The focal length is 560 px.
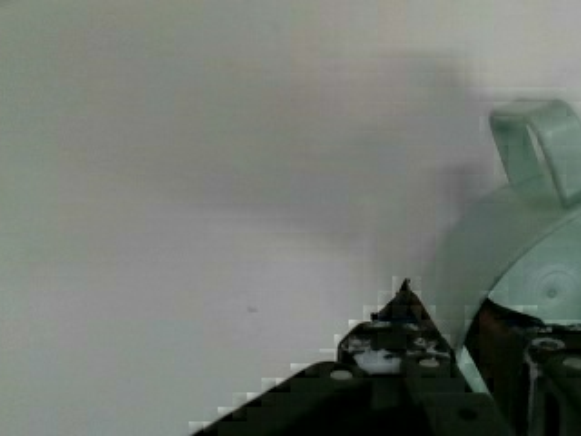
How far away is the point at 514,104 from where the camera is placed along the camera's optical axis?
0.202 m

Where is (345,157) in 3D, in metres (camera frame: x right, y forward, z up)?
(0.021, 0.209, 0.023)

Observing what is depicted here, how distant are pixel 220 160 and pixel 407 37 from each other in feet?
0.270

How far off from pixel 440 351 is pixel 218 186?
12.0 centimetres

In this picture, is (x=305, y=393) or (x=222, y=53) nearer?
(x=305, y=393)

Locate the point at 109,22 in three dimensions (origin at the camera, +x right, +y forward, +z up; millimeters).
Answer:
(-65, 208, 71)

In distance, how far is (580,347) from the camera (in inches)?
4.67

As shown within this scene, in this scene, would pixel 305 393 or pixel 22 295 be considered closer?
pixel 305 393

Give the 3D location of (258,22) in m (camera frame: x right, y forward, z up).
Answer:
(-0.011, 0.204, 0.071)

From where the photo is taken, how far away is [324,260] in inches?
8.54

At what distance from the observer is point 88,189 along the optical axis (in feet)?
0.713

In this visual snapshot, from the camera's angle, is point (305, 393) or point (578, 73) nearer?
point (305, 393)

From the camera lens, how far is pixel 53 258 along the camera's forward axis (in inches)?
8.74

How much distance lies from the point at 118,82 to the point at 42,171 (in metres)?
0.044

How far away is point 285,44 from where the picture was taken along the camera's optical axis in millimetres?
204

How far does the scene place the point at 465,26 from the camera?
0.197m

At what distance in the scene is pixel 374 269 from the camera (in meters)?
0.217

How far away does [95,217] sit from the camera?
0.219 metres

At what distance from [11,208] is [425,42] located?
166 millimetres

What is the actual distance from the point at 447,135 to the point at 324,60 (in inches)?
2.11

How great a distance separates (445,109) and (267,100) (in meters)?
0.066
